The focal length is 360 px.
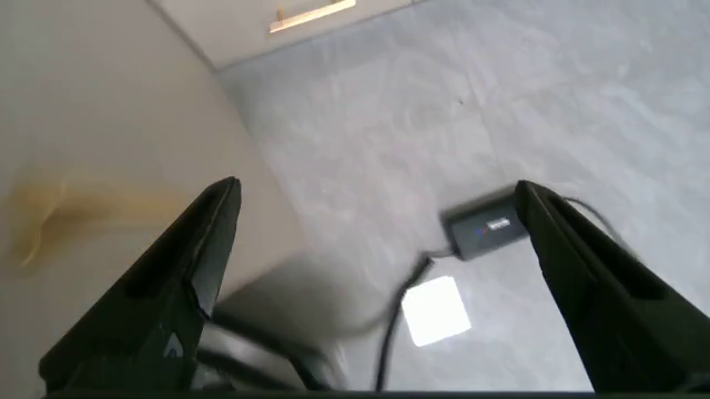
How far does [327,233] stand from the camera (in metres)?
0.78

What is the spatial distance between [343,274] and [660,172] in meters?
0.71

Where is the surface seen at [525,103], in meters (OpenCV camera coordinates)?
(0.380, -0.209, 0.805)

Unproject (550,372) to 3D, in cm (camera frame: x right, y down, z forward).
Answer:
(40.7, 36.2, 74.7)

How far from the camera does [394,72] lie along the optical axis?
2.646ft

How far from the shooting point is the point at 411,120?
80.1 cm

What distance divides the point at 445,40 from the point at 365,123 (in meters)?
0.26

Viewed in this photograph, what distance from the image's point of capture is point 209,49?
647 mm

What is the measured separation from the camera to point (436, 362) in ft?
2.49

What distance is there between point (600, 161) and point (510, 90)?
0.802 ft

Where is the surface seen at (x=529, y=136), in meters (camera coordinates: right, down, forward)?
(0.384, -0.133, 0.794)

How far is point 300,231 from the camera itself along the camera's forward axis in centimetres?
77.7

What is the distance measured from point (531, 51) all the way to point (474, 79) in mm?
148

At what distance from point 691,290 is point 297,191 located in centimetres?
84.4

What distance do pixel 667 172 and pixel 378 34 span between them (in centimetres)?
68.6

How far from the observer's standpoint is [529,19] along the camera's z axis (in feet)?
2.71

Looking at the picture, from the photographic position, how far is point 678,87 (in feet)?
2.59

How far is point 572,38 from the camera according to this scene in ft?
2.69
